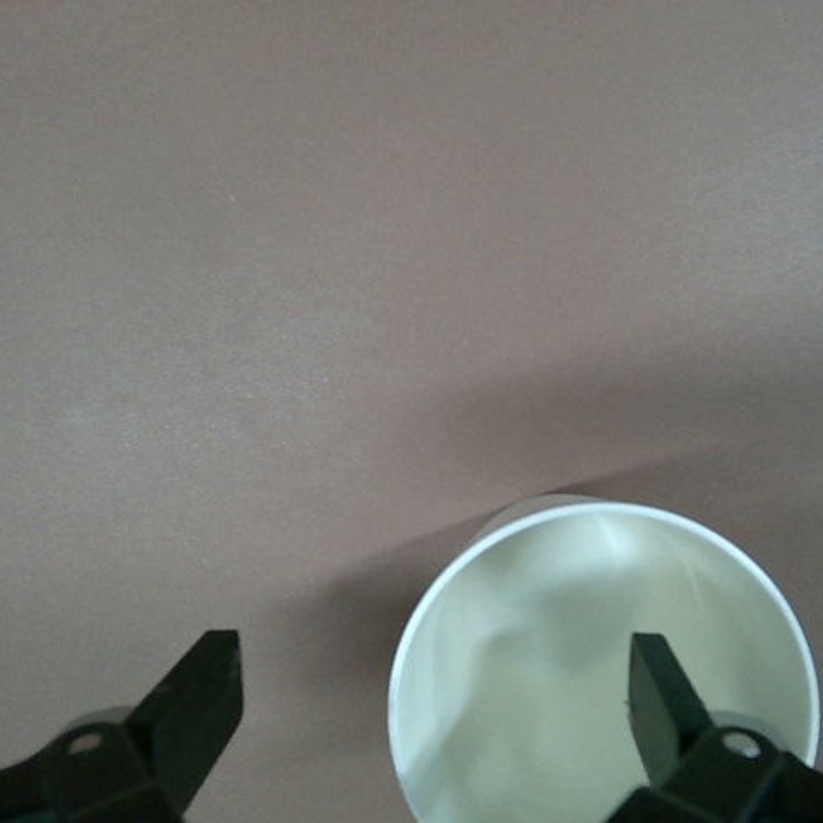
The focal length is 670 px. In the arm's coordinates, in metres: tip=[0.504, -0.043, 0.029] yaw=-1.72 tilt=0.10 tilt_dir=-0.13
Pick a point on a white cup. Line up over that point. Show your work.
White cup: at (508, 695)
Spot straight below the gripper: (435, 670)
Error right in the picture ≈ 0.018 m
Error up in the picture ≈ -0.015 m
Picture right, in the arm's axes = (cos(yaw), sin(yaw)) = (cos(-1.72), sin(-1.72)) = (-0.149, -0.989)
Picture up, in the arm's axes = (-sin(yaw), cos(yaw)) = (0.989, -0.149)
Move = error right · picture right + error up · picture up = 0.018 · (-0.149, -0.989) + (-0.015) · (0.989, -0.149) = (-0.018, -0.016) m
Goal = tip + move = (0.504, -0.043) + (-0.018, -0.016) = (0.486, -0.059) m
Distance to move = √((-0.018)² + (-0.016)²) = 0.024 m
Lined up to begin with (within 0.02 m)? 0.024 ≥ 0.02, so no
